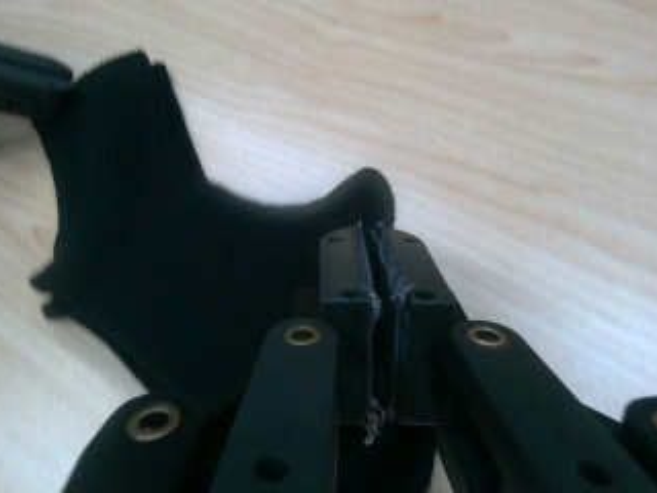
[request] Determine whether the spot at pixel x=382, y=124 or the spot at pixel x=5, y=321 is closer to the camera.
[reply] the spot at pixel x=5, y=321
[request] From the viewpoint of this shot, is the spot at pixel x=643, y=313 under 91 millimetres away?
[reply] no
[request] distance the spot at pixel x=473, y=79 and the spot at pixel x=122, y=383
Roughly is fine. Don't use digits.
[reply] two hundred twenty-six millimetres
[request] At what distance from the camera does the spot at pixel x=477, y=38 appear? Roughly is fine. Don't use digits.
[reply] two hundred fifty-five millimetres
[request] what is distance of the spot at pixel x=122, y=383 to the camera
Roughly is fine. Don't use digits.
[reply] one hundred seventy-five millimetres
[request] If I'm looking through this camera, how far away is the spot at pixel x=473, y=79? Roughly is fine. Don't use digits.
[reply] two hundred forty-one millimetres
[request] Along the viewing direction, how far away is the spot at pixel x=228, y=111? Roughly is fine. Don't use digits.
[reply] two hundred forty-two millimetres
